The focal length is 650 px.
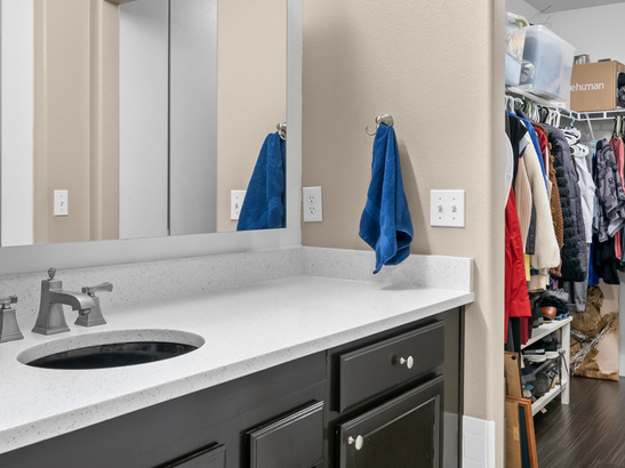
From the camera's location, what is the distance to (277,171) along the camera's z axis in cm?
220

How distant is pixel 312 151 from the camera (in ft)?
7.87

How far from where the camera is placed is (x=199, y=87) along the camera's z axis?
74.5 inches

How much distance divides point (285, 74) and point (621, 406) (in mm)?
3010

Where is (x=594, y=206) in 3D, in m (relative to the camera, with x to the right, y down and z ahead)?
(1.72, -0.18, 4.02)

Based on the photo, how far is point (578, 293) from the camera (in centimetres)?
348

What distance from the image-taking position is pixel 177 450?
1.11 m

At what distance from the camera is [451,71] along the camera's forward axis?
6.78ft

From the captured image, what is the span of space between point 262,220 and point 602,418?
2612 mm

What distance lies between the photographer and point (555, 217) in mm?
3013

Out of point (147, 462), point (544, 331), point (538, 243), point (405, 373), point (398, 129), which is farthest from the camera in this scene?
point (544, 331)

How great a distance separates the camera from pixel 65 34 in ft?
4.92

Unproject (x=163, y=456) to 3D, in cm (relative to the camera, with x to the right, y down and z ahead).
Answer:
(-24, 36, 109)

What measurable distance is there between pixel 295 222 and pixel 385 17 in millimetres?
789

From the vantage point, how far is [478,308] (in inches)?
81.7

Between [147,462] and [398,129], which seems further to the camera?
[398,129]

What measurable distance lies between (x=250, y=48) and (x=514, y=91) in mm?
1305

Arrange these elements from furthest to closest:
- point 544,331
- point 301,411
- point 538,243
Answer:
point 544,331 → point 538,243 → point 301,411

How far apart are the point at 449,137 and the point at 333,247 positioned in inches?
23.0

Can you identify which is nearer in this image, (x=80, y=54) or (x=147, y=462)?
(x=147, y=462)

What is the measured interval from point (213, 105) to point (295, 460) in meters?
1.06

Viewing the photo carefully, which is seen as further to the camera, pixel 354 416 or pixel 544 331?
pixel 544 331

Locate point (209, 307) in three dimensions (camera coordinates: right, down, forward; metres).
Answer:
(-0.27, 0.19, 1.74)
